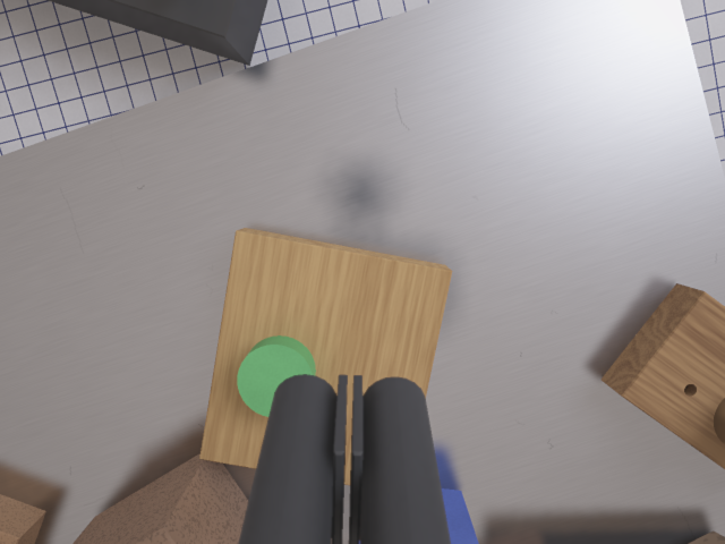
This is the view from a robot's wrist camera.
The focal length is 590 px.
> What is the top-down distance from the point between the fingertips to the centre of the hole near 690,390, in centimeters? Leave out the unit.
12.8
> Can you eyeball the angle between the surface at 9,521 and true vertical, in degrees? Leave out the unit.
0
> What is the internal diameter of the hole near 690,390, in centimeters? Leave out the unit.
0.5
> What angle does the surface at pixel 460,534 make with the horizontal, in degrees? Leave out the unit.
90
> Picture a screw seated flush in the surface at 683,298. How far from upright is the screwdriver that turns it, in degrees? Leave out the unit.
90
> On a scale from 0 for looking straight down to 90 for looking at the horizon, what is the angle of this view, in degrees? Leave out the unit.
8
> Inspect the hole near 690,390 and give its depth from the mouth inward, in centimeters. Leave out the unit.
0.6
